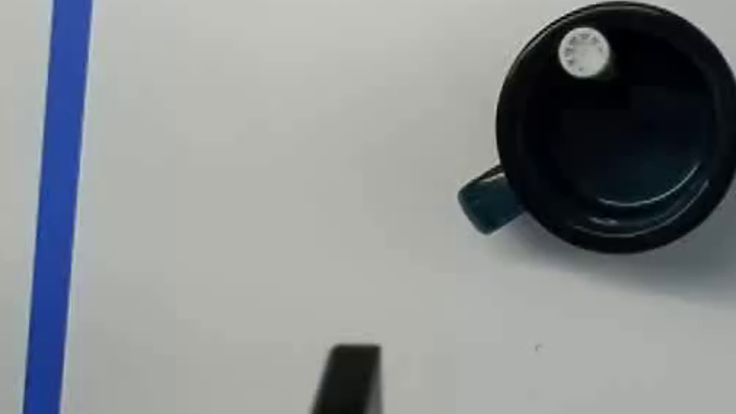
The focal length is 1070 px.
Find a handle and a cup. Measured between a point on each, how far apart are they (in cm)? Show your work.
Handle: at (486, 197), depth ≈ 47.1 cm
Cup: at (589, 131), depth ≈ 52.1 cm
Difference in the image plane ≈ 6.2 cm
Depth difference = 52.1 − 47.1 = 5.0 cm
Total distance = √(difference in the image plane² + depth difference²) = √(6.2² + 5.0²) = 8.0 cm
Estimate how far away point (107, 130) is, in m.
0.585
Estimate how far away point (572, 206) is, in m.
0.464
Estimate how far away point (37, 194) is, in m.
0.599
